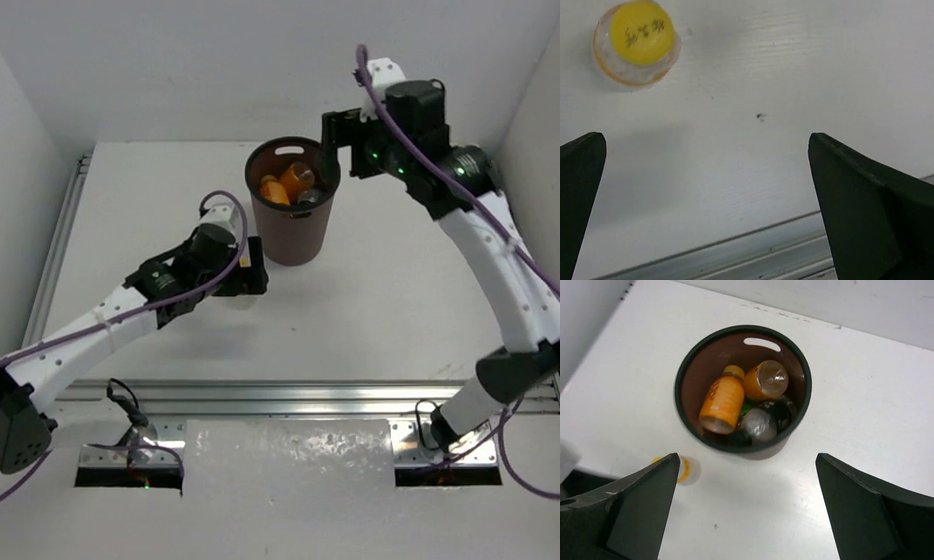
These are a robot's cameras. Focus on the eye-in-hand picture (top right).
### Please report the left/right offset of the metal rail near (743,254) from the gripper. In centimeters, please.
right 3.1 centimeters

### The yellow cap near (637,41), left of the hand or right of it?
left

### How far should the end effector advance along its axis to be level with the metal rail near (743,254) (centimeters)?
roughly 1.7 centimeters

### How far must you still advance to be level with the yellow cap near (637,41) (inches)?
roughly 1.9 inches

